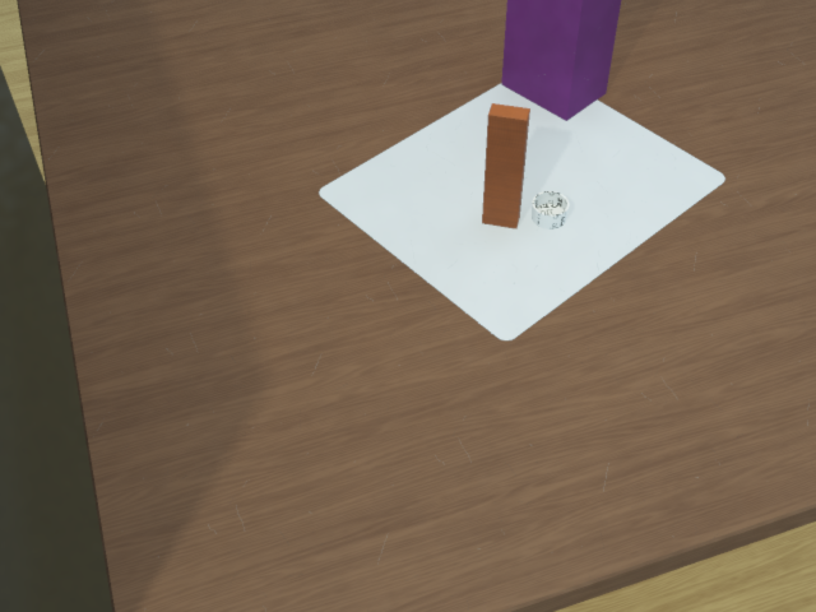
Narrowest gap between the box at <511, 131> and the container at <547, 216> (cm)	1.0 centimeters
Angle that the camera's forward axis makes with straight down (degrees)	41 deg
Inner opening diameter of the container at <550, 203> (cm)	3.1 centimeters
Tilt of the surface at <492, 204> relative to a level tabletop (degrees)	90 deg
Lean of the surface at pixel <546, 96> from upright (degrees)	0 deg
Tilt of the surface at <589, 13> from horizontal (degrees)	90 deg
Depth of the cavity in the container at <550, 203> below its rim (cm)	1.4 centimeters
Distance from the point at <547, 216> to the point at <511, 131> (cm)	10.4 centimeters
